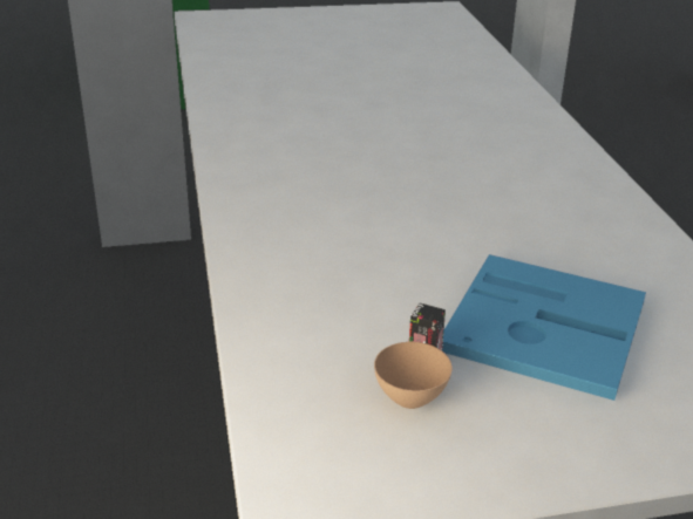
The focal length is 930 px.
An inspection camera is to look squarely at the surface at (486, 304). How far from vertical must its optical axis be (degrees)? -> 2 deg
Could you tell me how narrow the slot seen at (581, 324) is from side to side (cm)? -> 2 centimeters
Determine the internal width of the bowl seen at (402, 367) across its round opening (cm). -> 8 centimeters
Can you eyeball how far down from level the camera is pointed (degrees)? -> 33 deg
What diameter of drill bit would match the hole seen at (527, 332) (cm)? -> 5 centimeters
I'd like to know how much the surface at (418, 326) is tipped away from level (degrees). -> 90 deg
